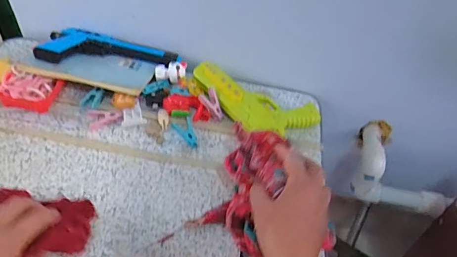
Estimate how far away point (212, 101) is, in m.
0.597
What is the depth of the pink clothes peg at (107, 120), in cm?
57.9
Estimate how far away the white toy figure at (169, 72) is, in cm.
64.1
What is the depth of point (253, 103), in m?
0.589
